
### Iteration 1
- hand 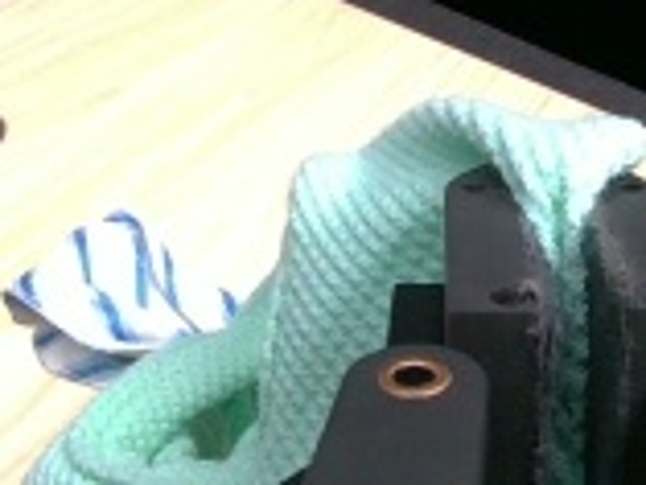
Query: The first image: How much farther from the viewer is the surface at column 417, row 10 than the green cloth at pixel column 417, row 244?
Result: 62.0 in

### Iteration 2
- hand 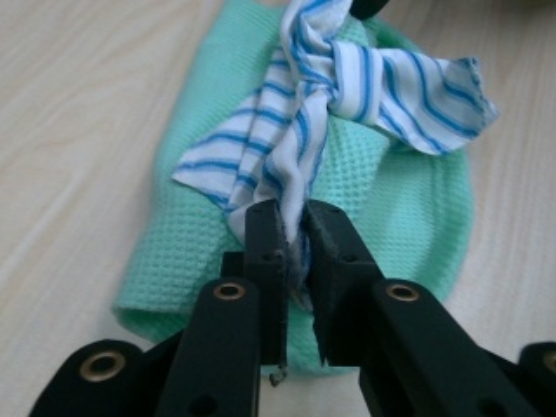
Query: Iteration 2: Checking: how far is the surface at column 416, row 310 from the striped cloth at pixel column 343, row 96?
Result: 3.3 in
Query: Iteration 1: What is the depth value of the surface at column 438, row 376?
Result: 2.8 in

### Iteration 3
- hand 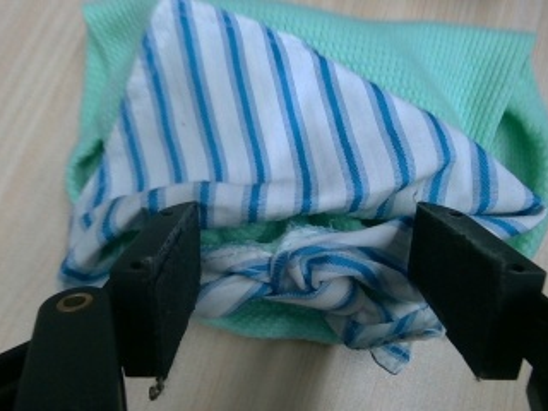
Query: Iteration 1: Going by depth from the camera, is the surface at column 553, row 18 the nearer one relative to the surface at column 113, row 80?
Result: no
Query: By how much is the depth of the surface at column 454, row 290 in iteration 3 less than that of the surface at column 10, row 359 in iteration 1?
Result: 11.4 in
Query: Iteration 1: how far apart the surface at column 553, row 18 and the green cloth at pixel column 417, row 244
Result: 54.7 in
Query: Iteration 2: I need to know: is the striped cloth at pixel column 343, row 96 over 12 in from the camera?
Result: no
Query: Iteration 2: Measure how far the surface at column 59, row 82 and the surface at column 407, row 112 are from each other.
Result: 6.3 in
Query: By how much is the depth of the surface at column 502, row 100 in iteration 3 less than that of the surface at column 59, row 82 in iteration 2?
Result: 1.5 in
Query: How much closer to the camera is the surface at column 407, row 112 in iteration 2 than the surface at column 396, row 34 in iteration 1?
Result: 16.8 in
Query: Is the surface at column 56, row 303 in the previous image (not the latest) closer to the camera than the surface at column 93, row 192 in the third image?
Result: no
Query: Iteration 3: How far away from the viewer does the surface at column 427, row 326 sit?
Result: 4.0 in
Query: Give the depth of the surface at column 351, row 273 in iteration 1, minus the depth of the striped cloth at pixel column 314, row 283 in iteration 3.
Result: 1.3 in
